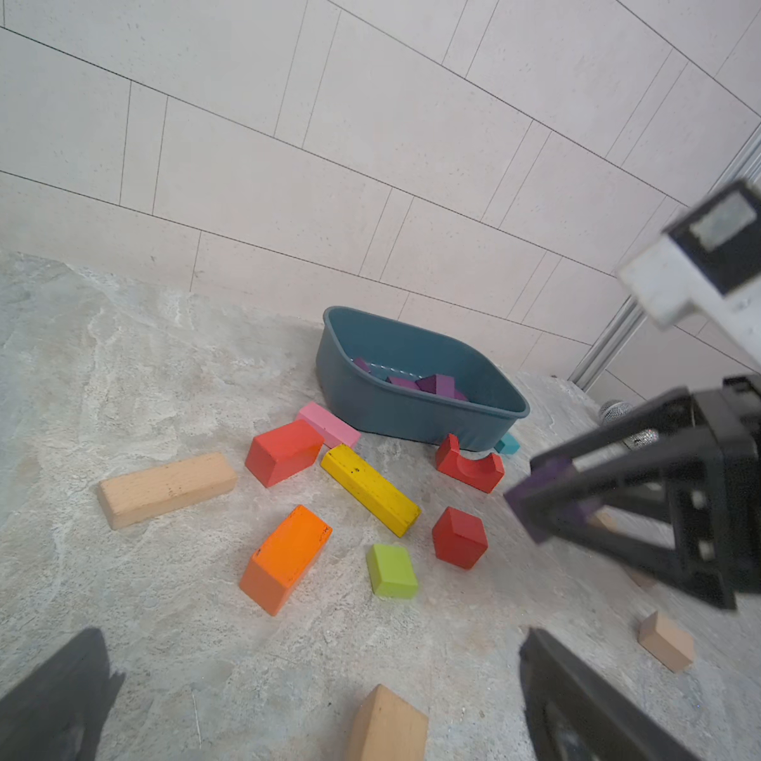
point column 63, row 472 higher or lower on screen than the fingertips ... higher
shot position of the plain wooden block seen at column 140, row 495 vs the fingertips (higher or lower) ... higher
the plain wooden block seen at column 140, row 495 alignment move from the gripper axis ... 0.12 metres to the left; 0.10 metres down
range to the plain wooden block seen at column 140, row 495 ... 0.28 metres
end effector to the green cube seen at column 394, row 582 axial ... 0.15 metres
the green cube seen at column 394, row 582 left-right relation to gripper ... right
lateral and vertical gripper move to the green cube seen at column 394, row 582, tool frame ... 0.05 metres to the right; 0.16 metres down
